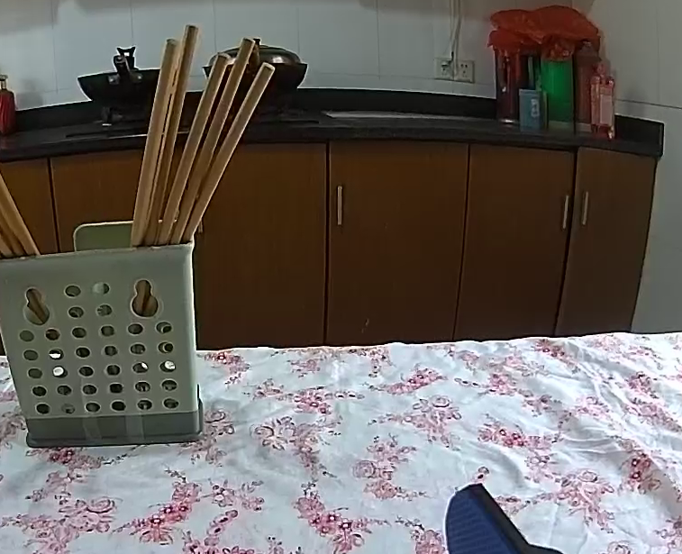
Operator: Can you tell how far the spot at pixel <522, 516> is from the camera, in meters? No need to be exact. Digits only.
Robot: 0.3
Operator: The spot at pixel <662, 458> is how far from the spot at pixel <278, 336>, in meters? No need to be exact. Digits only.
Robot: 1.3
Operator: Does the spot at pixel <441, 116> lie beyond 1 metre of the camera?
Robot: yes
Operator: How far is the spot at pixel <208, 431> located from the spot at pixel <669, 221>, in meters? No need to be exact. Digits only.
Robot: 1.8
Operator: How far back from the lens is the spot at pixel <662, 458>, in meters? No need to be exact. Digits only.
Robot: 0.4
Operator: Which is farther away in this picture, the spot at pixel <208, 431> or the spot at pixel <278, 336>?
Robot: spot at pixel <278, 336>
